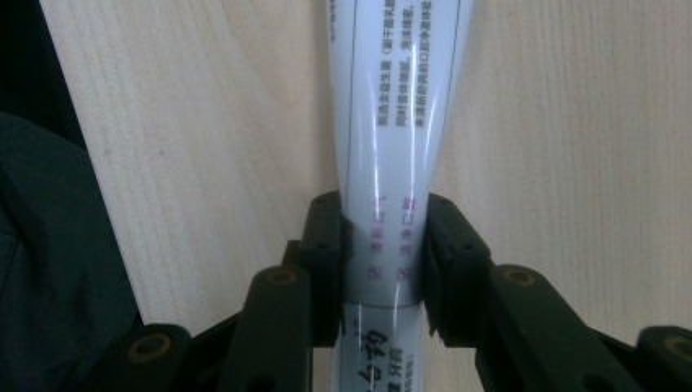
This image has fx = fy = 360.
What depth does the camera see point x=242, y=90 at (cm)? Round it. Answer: 10
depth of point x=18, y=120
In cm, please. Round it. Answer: 17
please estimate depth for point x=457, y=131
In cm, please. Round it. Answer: 11
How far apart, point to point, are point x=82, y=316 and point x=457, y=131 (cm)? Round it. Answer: 22
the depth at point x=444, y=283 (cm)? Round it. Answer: 7
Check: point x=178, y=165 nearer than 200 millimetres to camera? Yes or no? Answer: Yes
